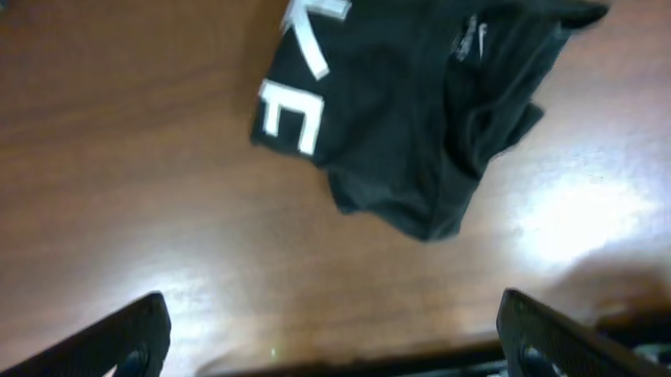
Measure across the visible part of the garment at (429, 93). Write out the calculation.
True span ≈ 20.2 cm
Edge pixels: (282, 40), (529, 129)
Span in pixels = sqrt((529 - 282)^2 + (129 - 40)^2) = 263 px
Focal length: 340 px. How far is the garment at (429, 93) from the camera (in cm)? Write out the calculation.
Depth = focal length * true span / span in pixels = 340 * 20.2 / 263 = 26.1 cm
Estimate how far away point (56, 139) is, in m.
0.324
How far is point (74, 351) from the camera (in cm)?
6.3
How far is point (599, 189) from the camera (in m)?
0.328
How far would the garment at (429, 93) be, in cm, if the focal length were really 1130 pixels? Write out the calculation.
Depth = focal length * true span / span in pixels = 1130 * 20.2 / 263 = 86.8 cm
